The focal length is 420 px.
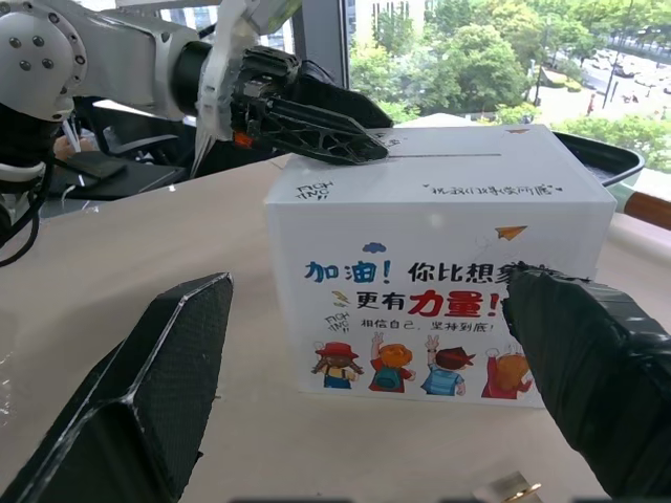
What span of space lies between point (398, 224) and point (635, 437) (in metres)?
0.147

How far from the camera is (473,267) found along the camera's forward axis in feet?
0.679

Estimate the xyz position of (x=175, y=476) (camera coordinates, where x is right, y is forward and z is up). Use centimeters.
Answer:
(-2.6, 6.8, -3.7)

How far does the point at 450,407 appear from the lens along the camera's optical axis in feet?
0.864

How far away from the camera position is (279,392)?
0.286 metres

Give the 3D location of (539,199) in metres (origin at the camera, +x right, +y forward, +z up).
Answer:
(0.096, 0.187, 0.024)

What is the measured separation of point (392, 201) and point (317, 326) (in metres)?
0.091

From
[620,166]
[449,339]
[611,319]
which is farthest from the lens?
[620,166]

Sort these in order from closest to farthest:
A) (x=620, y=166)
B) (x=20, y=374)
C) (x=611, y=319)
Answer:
(x=611, y=319), (x=20, y=374), (x=620, y=166)

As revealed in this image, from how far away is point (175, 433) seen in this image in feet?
0.226

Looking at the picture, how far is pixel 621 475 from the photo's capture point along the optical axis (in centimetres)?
6.5

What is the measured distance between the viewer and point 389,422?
0.851ft

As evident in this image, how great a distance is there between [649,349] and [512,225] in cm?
13.9

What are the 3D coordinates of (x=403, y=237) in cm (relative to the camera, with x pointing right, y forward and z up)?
(3.7, 20.5, 0.7)

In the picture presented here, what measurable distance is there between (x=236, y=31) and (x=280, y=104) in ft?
0.172

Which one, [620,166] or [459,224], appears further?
[620,166]

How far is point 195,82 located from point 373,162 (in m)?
0.130

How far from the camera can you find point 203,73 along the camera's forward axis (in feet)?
0.823

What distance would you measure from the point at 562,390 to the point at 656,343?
19mm

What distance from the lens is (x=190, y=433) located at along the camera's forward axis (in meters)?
0.074

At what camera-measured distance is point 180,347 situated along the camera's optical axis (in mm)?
73

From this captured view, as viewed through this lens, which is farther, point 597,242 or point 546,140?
point 546,140

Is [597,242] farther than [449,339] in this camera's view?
No
